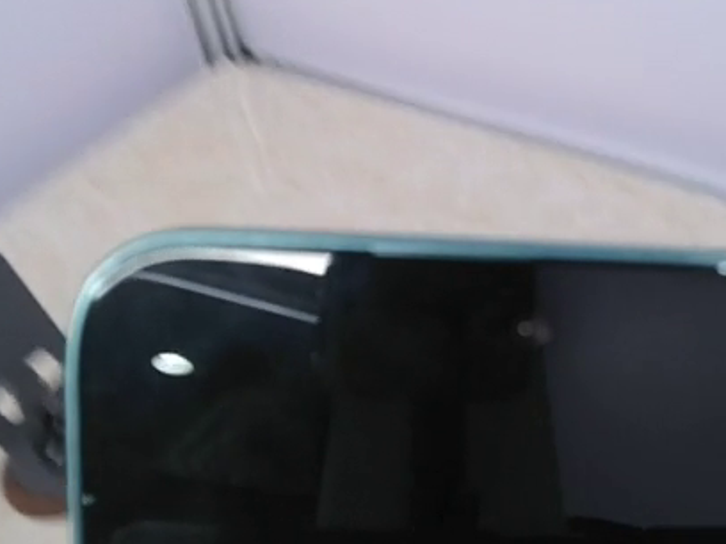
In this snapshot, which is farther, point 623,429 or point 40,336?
point 40,336

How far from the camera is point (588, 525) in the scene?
81mm

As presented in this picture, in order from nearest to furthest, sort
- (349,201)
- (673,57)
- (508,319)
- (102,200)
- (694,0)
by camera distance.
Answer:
(508,319) → (694,0) → (673,57) → (349,201) → (102,200)

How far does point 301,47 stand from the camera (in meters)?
0.87

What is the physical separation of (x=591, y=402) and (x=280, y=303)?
0.03 m

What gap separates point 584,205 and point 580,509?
55.7 centimetres

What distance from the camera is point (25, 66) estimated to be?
79.3 centimetres

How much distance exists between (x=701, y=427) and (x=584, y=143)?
63.4cm

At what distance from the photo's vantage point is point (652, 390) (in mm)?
80

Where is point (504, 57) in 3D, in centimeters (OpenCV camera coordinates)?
(11.1, -17.0, 70.6)

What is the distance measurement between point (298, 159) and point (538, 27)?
0.710ft

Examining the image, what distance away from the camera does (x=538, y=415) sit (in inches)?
3.16

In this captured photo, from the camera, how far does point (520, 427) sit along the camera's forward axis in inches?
3.16

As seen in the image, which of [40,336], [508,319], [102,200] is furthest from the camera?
[102,200]

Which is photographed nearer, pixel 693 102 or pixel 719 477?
pixel 719 477

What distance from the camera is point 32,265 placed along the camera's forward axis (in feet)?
2.29

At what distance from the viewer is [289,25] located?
0.86m

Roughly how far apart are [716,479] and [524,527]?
0.02 meters

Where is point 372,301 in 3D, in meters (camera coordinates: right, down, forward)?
(0.001, 0.003, 0.080)

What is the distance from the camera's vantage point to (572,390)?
80 mm

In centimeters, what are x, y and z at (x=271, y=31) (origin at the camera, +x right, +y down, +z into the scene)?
(-9.2, -24.0, 89.1)

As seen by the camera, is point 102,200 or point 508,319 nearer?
point 508,319
